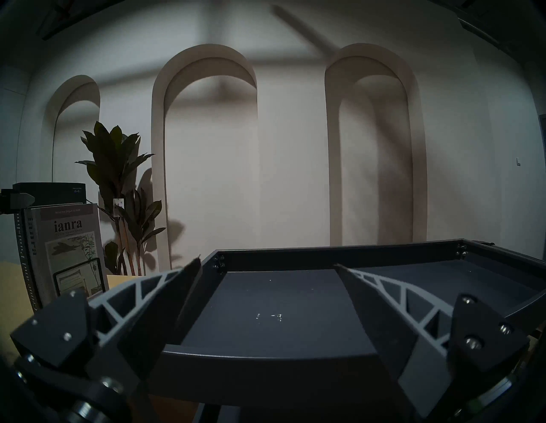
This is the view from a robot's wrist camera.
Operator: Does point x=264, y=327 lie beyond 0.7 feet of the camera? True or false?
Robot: true
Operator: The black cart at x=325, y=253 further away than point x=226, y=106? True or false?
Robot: false
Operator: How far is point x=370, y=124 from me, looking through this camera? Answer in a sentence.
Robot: I'd say 5.4 feet.
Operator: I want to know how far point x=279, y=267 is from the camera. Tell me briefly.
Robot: Around 1.6 feet.
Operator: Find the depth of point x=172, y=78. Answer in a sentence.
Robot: It's about 5.2 feet away.
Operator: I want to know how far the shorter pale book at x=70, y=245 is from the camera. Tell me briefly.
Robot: About 1.1 feet.
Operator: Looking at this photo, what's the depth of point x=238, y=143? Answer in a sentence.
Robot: It's about 5.4 feet away.
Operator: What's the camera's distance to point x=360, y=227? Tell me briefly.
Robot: Roughly 5.5 feet.
